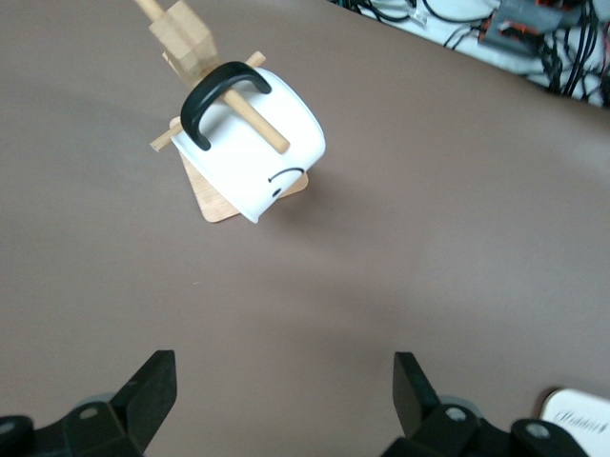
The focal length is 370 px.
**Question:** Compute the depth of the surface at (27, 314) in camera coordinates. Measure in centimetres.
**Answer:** About 52.1 centimetres

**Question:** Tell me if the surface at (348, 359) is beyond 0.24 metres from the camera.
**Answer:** Yes

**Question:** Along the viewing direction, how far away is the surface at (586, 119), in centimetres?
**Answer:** About 58.7 centimetres

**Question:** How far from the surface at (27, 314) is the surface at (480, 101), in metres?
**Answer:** About 0.746 metres

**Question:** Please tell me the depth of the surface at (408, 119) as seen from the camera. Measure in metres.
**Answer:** About 0.566 metres

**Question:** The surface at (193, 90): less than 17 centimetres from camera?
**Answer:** No

